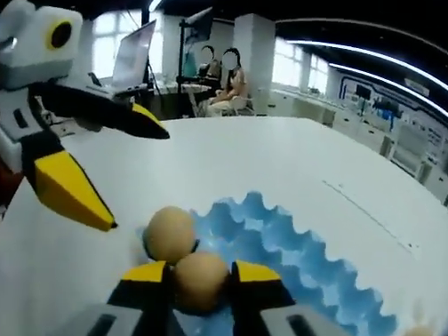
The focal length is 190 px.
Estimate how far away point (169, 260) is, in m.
0.132
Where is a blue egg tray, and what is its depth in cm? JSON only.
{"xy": [246, 231], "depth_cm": 15.9}
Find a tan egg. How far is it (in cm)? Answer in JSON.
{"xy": [169, 236], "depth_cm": 13.5}
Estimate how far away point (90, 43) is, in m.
2.619
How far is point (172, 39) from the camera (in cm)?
344.5
